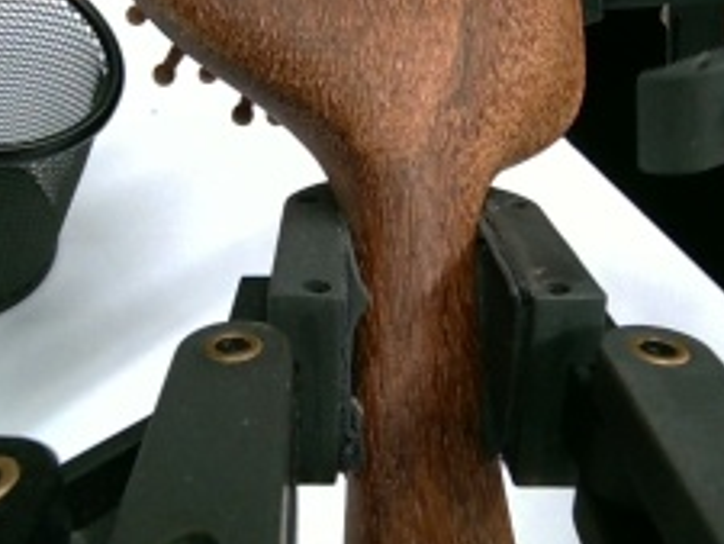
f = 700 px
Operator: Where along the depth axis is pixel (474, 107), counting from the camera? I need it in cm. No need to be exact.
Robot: approximately 9 cm
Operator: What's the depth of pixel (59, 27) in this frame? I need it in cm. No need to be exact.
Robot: approximately 22 cm
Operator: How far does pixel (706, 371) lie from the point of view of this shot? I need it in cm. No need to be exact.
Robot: approximately 7 cm
